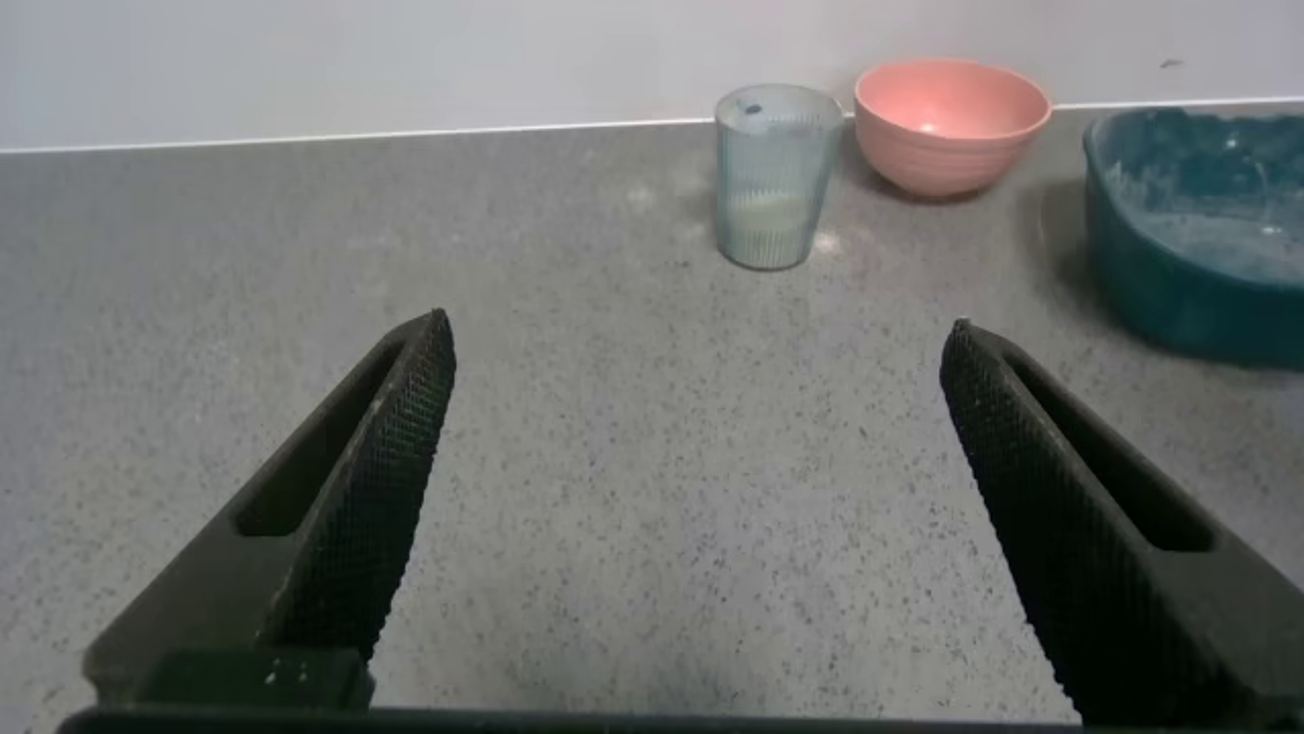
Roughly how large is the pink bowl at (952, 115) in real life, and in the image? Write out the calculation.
True size ~ 13.4 cm
Edges: (856, 127), (1040, 127)
Apparent size = 1040 - 856 = 184 px
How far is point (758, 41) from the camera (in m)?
0.61
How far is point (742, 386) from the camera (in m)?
0.41
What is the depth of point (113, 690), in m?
0.06
